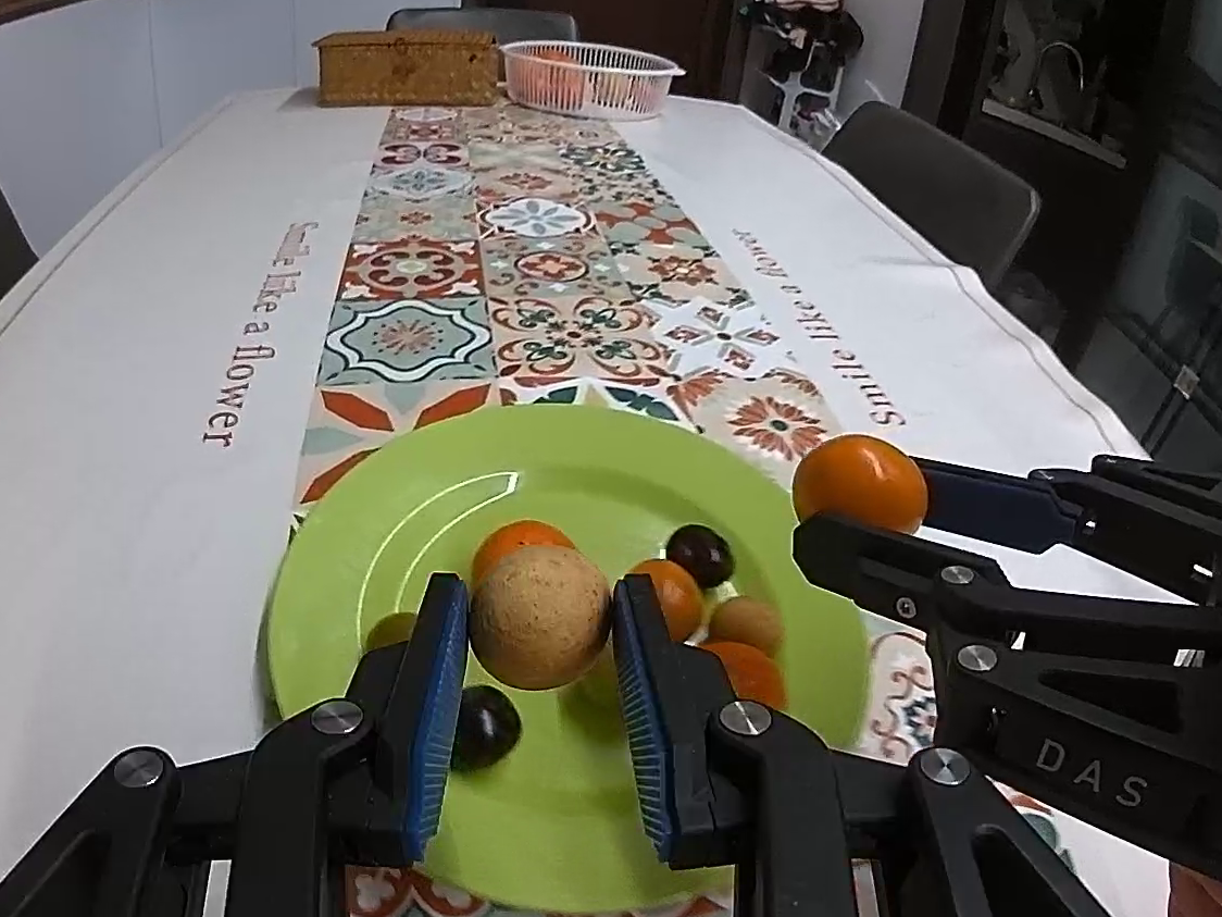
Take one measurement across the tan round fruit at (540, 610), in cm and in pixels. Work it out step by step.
Actual span ≈ 2.7 cm
Edges: (537, 691), (543, 546)
Span in the image = √((543 - 537)² + (691 - 546)²) = 145 px
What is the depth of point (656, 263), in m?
0.491
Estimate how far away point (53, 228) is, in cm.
106.0
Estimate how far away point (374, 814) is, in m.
0.065
